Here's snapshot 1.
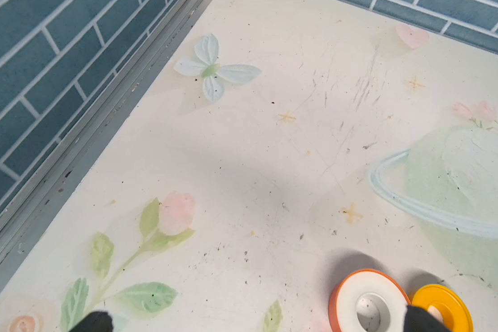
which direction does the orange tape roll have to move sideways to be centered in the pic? Left
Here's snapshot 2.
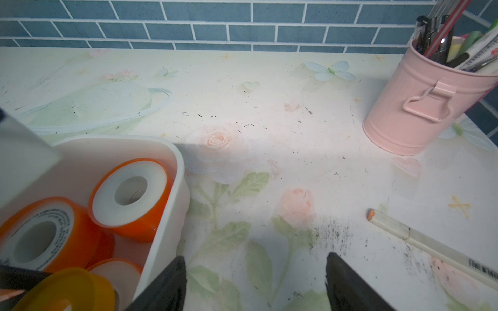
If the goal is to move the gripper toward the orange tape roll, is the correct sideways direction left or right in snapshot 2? Left
